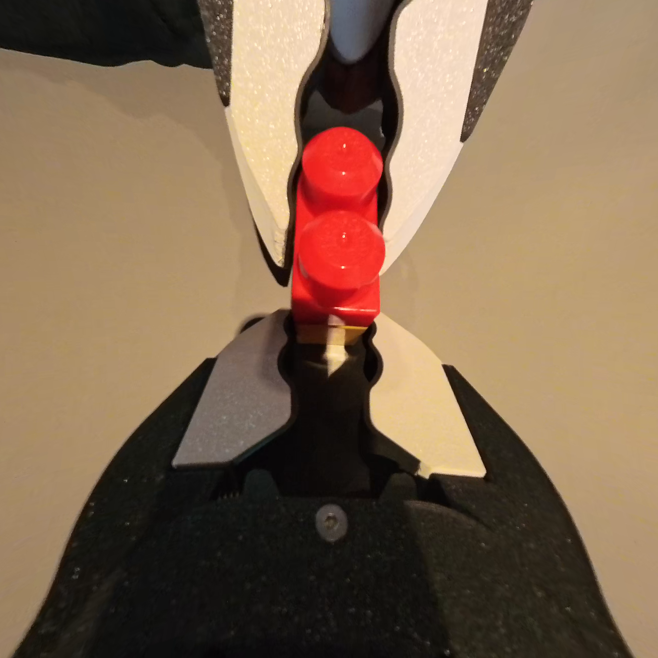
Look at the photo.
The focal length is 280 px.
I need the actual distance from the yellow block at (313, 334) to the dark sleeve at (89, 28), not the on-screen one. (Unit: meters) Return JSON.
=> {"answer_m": 0.239}
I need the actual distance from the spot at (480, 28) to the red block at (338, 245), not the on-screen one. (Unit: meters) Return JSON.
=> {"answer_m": 0.079}
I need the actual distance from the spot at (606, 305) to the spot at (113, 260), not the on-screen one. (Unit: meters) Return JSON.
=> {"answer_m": 0.291}
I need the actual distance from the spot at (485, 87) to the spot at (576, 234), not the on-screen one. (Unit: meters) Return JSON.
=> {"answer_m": 0.143}
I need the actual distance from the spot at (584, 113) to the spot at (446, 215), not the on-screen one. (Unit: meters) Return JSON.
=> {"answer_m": 0.148}
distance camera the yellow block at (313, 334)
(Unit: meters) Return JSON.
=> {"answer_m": 0.126}
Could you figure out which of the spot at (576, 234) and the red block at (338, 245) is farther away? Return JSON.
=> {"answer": "spot at (576, 234)"}
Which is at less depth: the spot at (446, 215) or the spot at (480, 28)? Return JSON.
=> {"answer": "spot at (480, 28)"}
